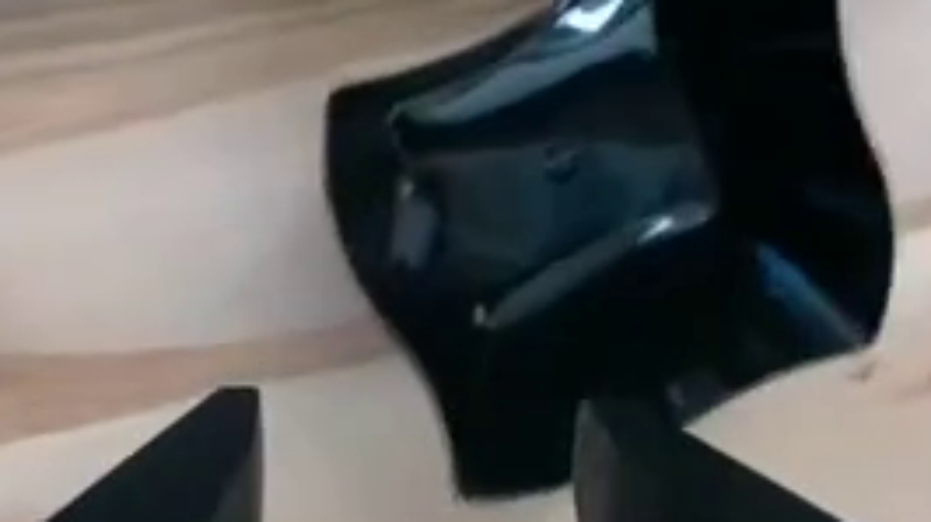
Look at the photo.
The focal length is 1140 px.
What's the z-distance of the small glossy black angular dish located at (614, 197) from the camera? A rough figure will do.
0.19 metres.

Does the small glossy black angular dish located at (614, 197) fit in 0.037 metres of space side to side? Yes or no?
No.

